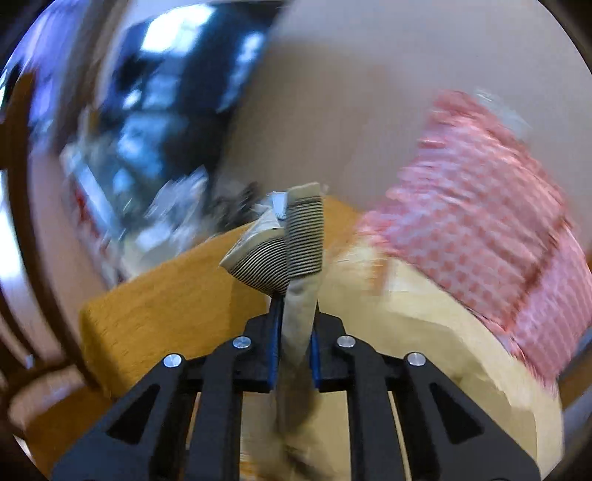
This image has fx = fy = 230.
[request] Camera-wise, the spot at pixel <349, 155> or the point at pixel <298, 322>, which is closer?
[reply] point at pixel <298, 322>
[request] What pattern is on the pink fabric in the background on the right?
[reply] It has a checked pattern of crossing lines.
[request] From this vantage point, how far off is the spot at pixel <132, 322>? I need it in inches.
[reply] 5.5
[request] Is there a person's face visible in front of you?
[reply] No, no face is visible.
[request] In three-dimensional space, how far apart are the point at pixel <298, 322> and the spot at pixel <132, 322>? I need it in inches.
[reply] 5.7
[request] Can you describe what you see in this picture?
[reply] Dark gripper parts with shiny screws and a grey, ribbed-looking piece between them are in front of a blurry room with mustard-yellow fabric, cream fabric, a pink checked cushion-like item and dark wood on the left.
